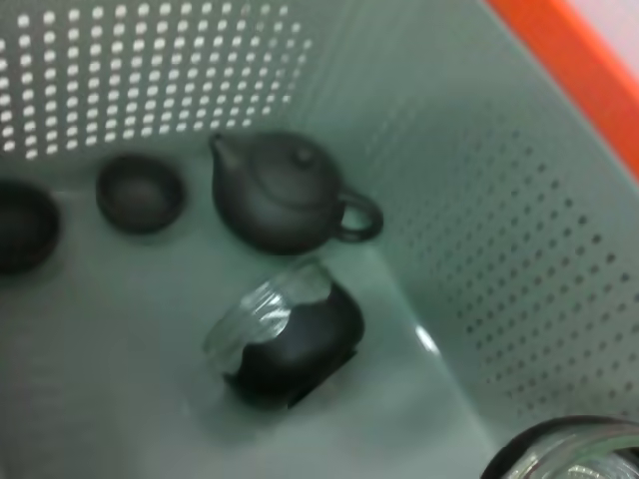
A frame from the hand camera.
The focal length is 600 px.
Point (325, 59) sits 34.4 centimeters from the camera.
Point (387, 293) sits 38.1 centimeters from the camera.
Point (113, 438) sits 28.3 centimeters from the camera.
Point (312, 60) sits 34.4 centimeters from the camera.
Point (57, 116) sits 29.6 centimeters from the camera.
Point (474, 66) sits 29.0 centimeters from the camera.
